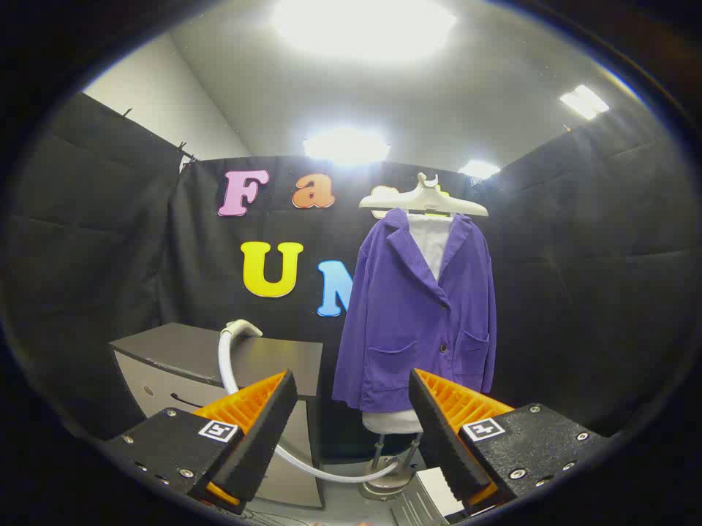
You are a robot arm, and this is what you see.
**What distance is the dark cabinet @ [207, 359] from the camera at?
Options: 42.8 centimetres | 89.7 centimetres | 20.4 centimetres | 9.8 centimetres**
42.8 centimetres

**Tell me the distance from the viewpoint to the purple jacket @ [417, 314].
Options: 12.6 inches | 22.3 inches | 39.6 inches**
22.3 inches

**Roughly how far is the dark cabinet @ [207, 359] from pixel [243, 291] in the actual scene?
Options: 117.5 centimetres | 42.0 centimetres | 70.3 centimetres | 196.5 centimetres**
70.3 centimetres

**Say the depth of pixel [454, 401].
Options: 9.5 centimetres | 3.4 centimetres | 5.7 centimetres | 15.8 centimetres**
9.5 centimetres

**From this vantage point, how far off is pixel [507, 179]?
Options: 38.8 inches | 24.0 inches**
38.8 inches

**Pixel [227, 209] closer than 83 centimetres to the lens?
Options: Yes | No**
No

